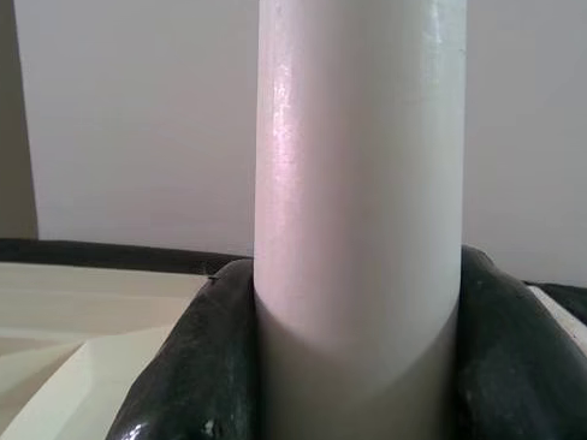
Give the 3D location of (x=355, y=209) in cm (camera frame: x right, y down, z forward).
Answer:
(0.8, -0.1, 6.4)

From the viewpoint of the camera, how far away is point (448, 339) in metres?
0.07

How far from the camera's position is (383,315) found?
2.58 inches

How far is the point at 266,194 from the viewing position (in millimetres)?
71

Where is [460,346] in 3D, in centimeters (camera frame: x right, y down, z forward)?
(2.4, 1.8, 6.9)

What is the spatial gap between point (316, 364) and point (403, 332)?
0.042ft

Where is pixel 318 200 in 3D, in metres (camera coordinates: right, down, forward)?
(0.003, -0.003, 0.065)

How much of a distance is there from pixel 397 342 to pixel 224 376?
24mm

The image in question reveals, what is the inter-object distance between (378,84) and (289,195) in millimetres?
19

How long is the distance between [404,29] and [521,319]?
0.04m

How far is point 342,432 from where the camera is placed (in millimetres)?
67

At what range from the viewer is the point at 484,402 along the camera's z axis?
6.0 cm

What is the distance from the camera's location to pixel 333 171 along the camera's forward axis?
0.06 meters

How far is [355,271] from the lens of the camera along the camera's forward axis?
0.07 m

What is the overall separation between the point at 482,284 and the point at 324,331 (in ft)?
0.08

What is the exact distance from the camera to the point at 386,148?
0.06 metres

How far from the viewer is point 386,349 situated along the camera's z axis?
66mm
